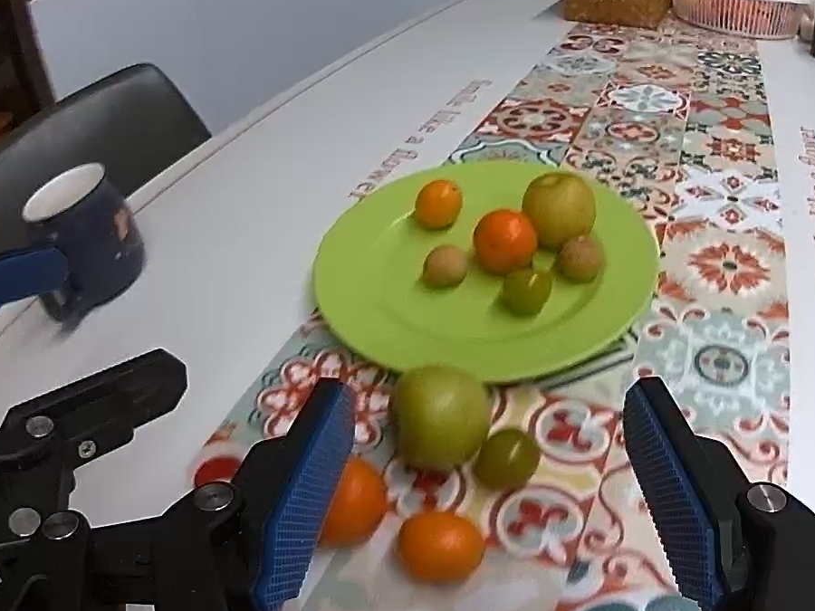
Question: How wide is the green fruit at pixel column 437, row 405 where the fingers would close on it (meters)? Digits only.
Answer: 0.042

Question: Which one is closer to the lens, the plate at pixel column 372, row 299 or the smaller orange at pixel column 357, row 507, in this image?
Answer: smaller orange

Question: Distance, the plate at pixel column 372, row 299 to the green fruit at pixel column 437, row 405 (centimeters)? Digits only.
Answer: 12.2

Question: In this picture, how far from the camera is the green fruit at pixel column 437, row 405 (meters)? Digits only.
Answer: 0.229

